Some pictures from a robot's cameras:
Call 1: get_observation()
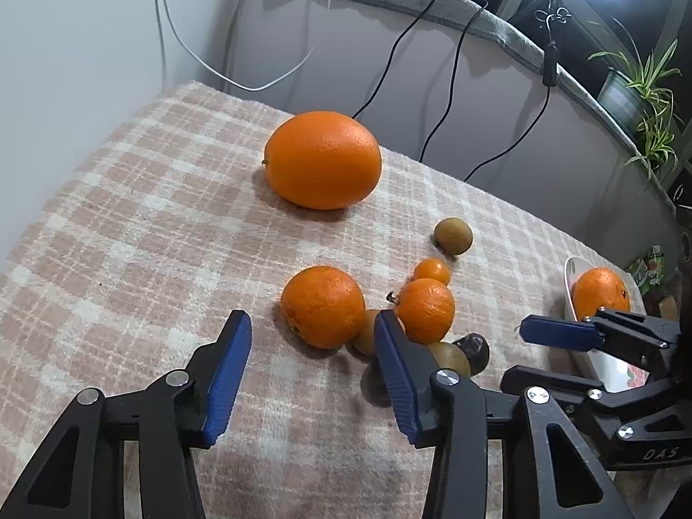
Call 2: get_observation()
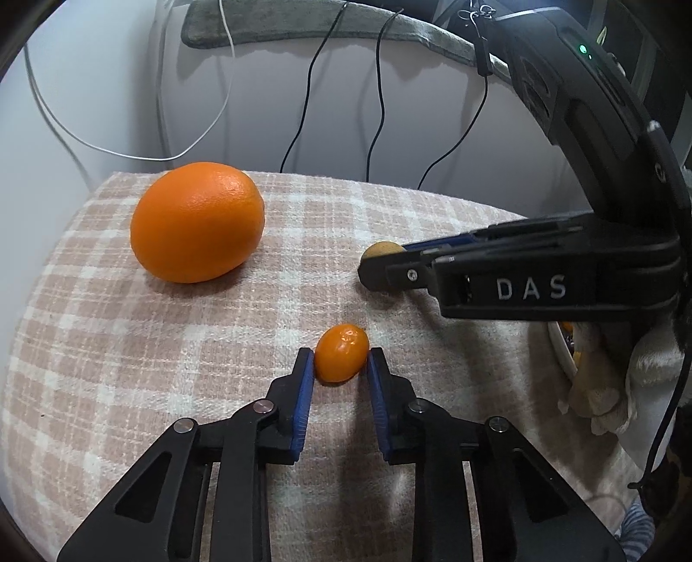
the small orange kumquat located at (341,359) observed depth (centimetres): 11.4
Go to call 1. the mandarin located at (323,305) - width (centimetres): 3.6
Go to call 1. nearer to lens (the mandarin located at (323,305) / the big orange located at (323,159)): mandarin
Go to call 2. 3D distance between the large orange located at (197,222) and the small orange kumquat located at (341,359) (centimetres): 9.0
